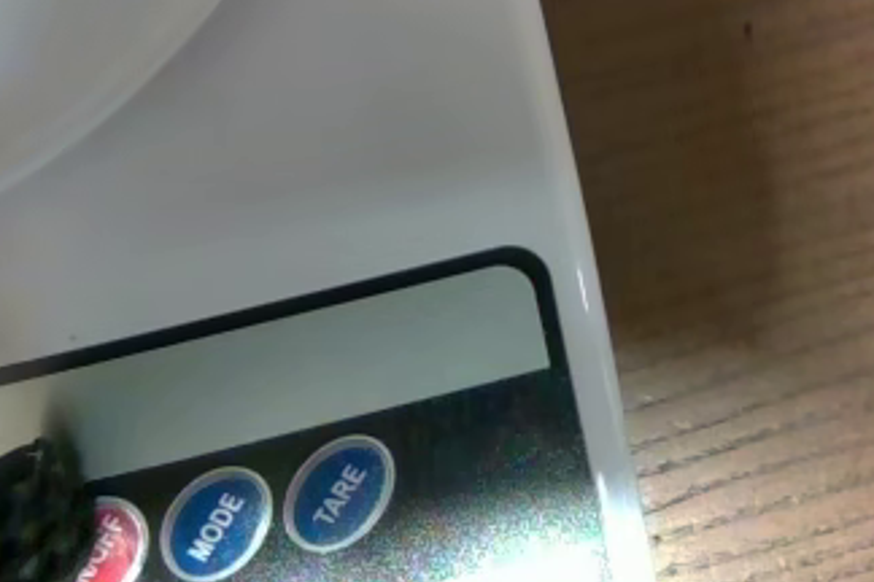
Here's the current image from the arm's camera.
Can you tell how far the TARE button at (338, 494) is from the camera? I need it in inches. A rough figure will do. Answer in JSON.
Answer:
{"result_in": 4}
